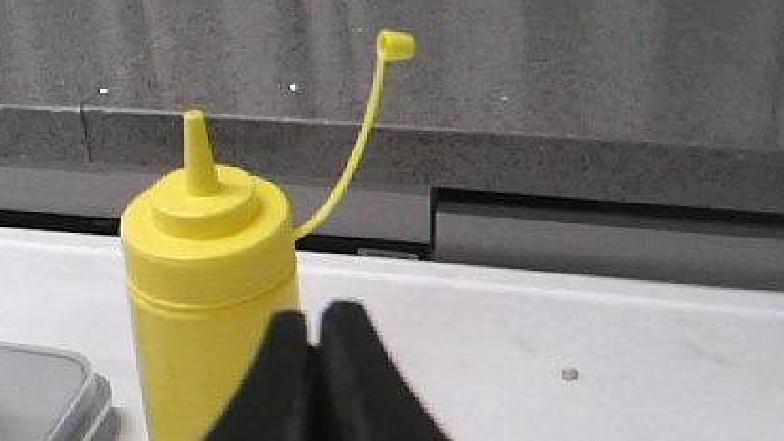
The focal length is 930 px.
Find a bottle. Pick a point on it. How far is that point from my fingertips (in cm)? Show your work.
Where the fingertips would meet: at (340, 377), depth ≈ 11.7 cm
Bottle: at (211, 237), depth ≈ 32.3 cm
Ahead = object depth - fingertip depth = 32.3 - 11.7 = 20.6 cm
Right of the fingertips ≈ -3.9 cm
Down from the fingertips ≈ 0.8 cm
Distance = √(ahead² + right² + down²) = √(20.6² + (-3.9)² + 0.8²) = 21.0 cm
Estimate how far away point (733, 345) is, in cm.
50.5
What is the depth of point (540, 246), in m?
0.58
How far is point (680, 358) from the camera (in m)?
0.50
